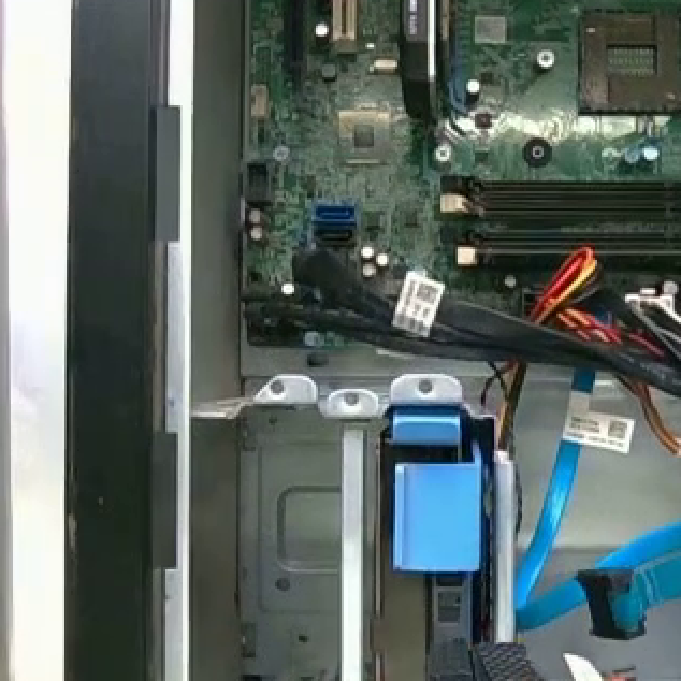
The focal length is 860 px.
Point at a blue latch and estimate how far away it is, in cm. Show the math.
Position in the image: (435, 490)
Endpoints: (436, 406), (439, 571)
Span in pixels = √((439 − 436)² + (571 − 406)²) = 165 px
True span ≈ 4.0 cm
Distance from the camera = focal length × true span ÷ span in pixels = 860 × 4.0 ÷ 165 = 20.8 cm
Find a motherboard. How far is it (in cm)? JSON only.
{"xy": [535, 44], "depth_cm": 35.1}
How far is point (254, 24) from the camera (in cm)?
35.4
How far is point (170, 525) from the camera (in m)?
0.198
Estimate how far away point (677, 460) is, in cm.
36.3
